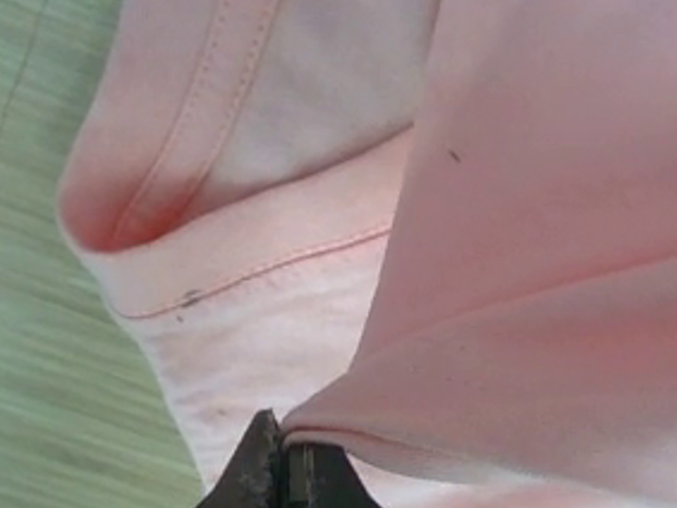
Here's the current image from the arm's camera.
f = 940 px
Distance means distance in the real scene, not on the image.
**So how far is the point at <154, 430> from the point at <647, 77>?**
15.1cm

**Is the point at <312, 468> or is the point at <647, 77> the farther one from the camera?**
the point at <647, 77>

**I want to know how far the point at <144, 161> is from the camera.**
19.0cm

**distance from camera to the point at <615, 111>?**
18.4cm

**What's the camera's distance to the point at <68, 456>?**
25.8cm

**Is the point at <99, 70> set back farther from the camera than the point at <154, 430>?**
no

